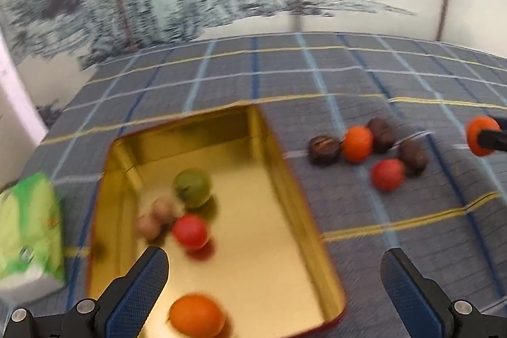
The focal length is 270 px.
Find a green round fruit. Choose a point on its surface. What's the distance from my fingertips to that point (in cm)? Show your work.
Where the fingertips would meet: at (272, 242), depth ≈ 13.1 cm
Green round fruit: at (193, 183), depth ≈ 24.2 cm
Ahead = object depth - fingertip depth = 24.2 - 13.1 = 11.1 cm
Right of the fingertips ≈ -7.4 cm
Down from the fingertips ≈ -2.5 cm
Straight-line distance = √(ahead² + right² + down²) = √(11.1² + (-7.4)² + (-2.5)²) = 13.6 cm
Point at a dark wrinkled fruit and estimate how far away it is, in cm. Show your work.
Pixel: (324, 149)
Opposite edges: (307, 150), (341, 150)
Size in pixels = 341 - 307 = 34 px
True size ≈ 3.6 cm
Distance = focal length · true size / size in pixels = 270 · 3.6 / 34 = 28.6 cm
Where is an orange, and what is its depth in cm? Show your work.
Pixel: (356, 147)
Opposite edges: (357, 125), (357, 162)
Size in pixels = 162 - 125 = 37 px
True size ≈ 4.0 cm
Distance = focal length · true size / size in pixels = 270 · 4.0 / 37 = 29.2 cm
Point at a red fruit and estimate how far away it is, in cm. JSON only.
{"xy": [388, 173], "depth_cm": 25.1}
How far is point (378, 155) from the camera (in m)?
0.302
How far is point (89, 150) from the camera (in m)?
0.336
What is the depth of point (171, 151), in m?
0.306
